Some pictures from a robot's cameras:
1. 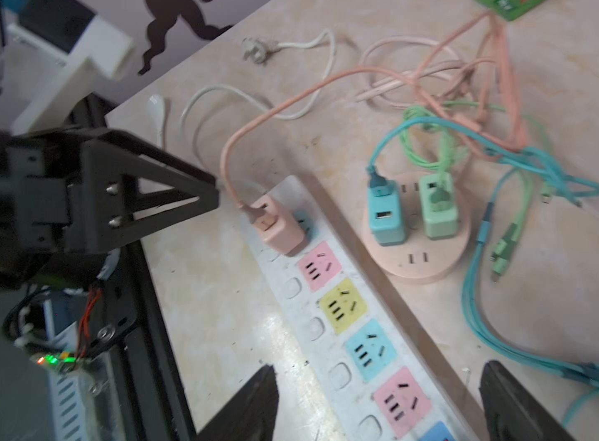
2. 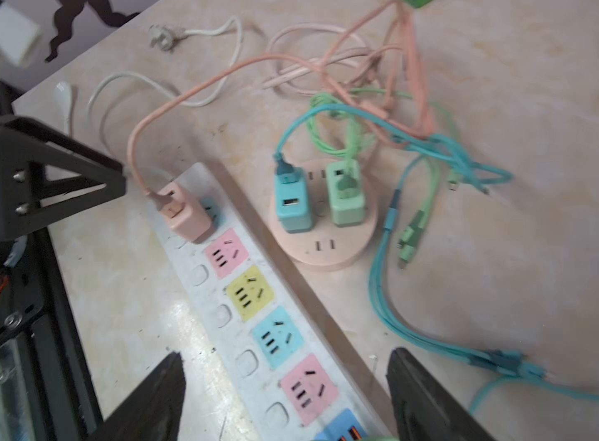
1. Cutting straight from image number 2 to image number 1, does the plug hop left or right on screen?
right
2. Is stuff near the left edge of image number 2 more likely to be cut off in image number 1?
no
